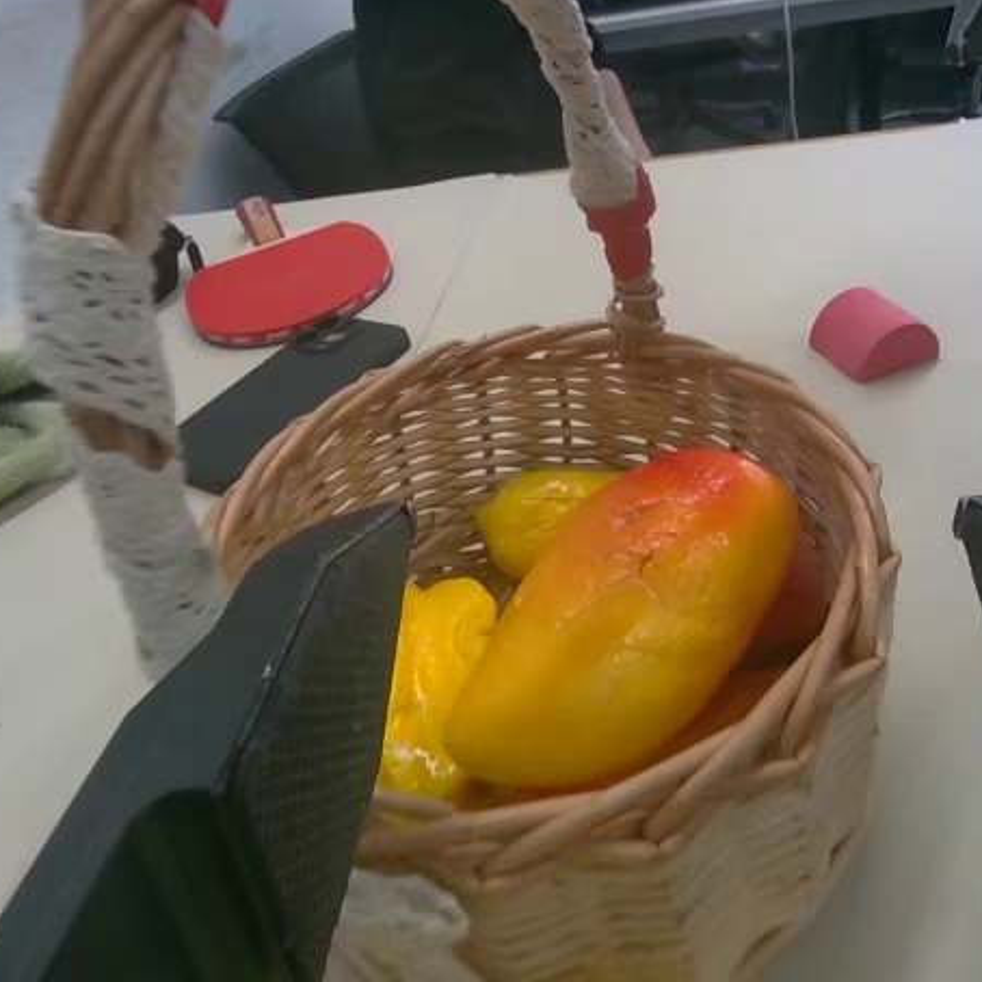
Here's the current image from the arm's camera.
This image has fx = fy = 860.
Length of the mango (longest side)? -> About 11.3cm
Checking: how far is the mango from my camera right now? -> About 21.9cm
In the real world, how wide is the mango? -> About 6.2cm
